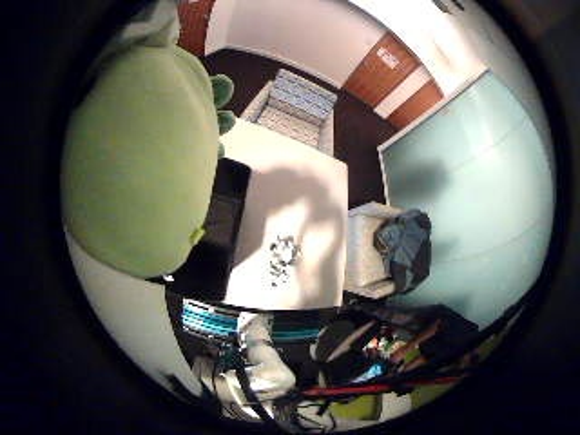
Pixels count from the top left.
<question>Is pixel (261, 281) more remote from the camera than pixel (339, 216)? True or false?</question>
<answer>false</answer>
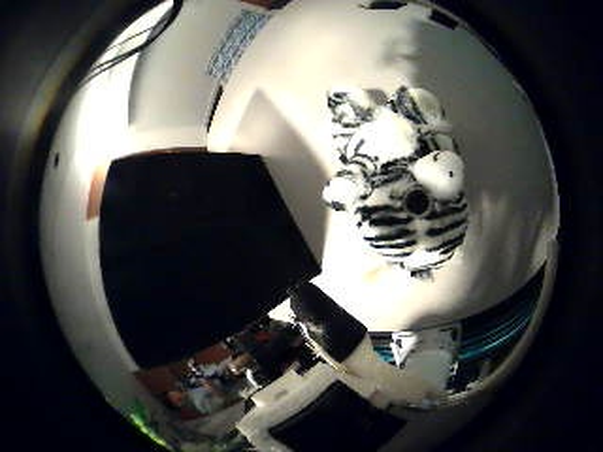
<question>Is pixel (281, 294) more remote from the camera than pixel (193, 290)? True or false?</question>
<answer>true</answer>
